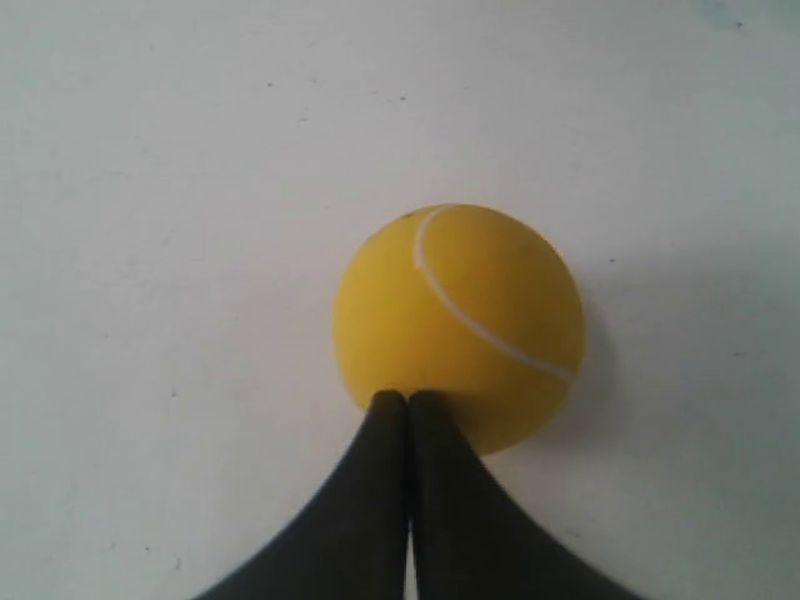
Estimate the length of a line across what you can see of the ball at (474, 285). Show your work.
True span ≈ 4.0 cm
Endpoints: (434, 389), (502, 214)
Span in pixels = √((502 - 434)² + (389 - 214)²) = 188 px
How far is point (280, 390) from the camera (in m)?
0.167
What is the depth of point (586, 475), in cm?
15.4
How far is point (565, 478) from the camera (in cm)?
15.3
